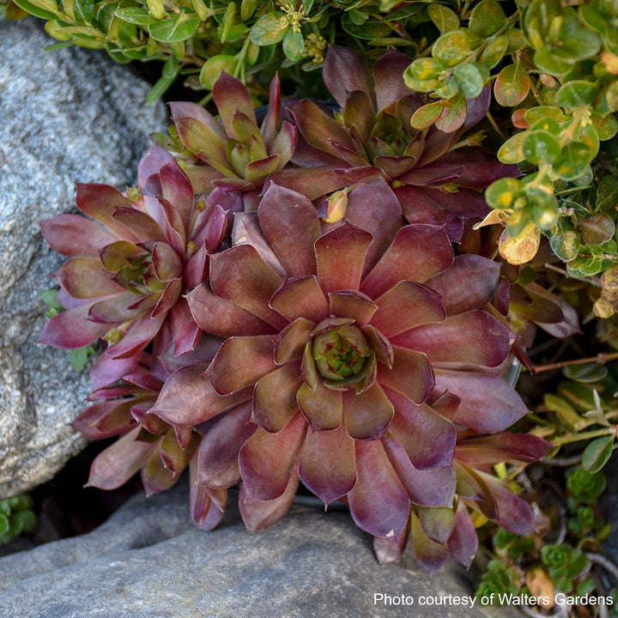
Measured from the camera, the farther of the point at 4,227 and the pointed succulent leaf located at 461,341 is the point at 4,227.
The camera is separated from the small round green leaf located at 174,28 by 368mm.
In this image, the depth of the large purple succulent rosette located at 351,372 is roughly 372mm.
